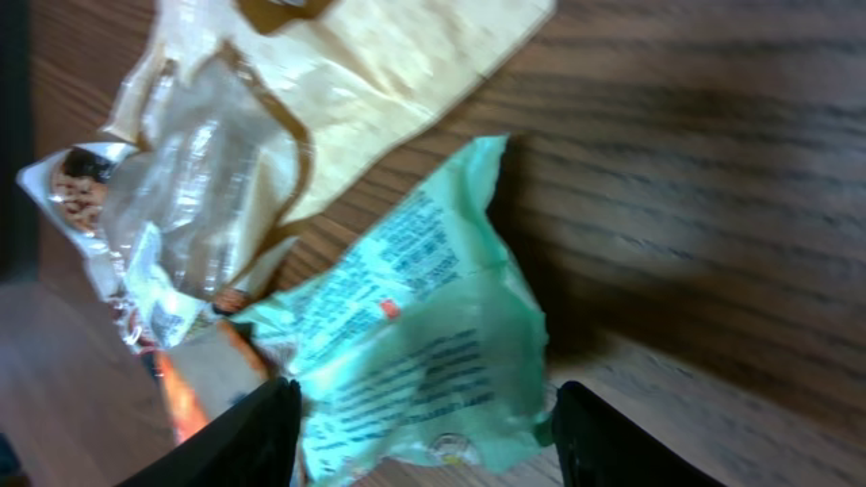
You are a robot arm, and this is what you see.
**I need the approach-axis distance from the fingertips to the green packet at (407, 337). (Unit: centimeters) Reply in plain English.**
Approximately 1.4 centimeters.

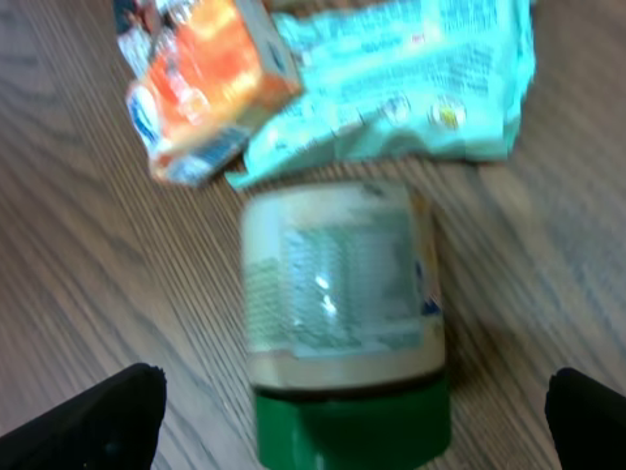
**I need the approach-axis distance from the fingertips to the green packet at (417, 65). (Unit: centimeters) Reply in plain English.**
Approximately 9.1 centimeters.

